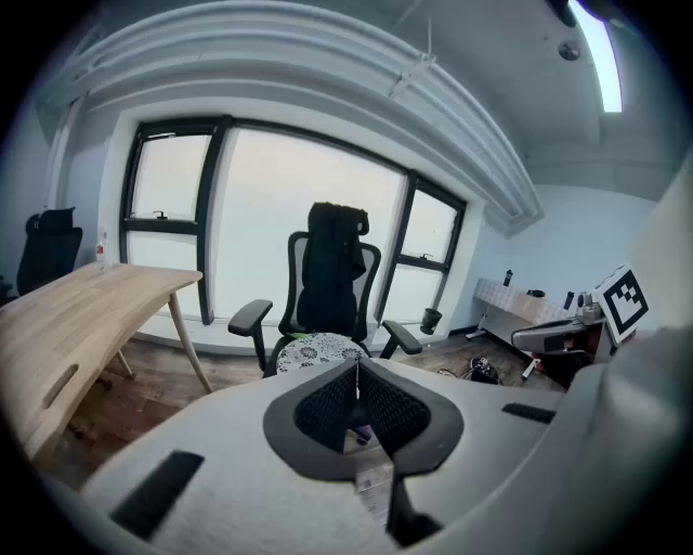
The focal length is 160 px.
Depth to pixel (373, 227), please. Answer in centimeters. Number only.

148.0

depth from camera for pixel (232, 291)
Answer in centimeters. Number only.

124.4

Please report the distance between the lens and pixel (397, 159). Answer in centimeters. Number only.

125.1

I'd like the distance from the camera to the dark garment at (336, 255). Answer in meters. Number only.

0.861

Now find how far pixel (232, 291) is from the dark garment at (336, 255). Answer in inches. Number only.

41.6

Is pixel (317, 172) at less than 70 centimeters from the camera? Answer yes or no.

No.

